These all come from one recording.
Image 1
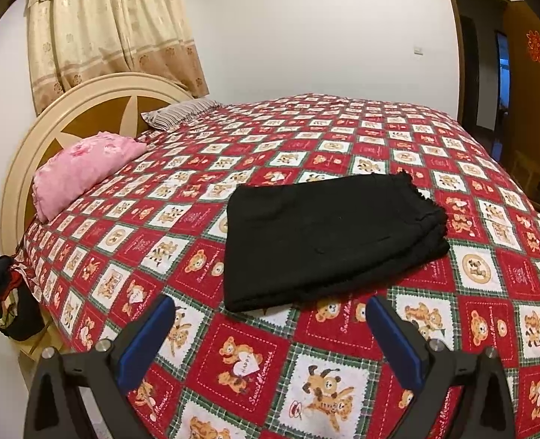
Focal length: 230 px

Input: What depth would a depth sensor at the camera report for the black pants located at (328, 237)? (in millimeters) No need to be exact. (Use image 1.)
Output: ~282 mm.
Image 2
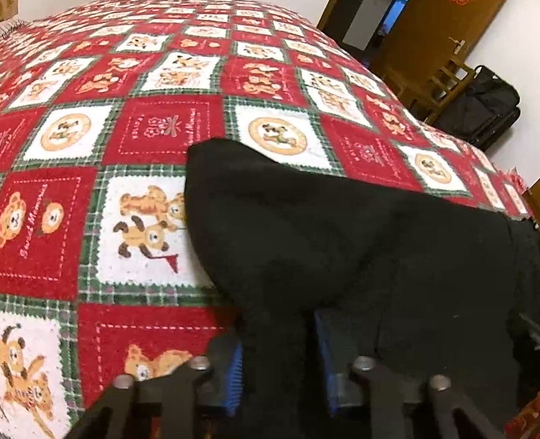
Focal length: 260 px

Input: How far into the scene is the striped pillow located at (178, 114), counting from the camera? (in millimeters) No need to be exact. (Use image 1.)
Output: ~1353 mm.
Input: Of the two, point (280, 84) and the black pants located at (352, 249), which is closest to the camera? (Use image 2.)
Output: The black pants located at (352, 249).
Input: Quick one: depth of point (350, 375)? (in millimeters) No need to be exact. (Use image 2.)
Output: ~66 mm.
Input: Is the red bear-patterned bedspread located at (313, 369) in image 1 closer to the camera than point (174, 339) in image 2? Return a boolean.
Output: False
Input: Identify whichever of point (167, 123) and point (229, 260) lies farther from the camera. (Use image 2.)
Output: Point (167, 123).
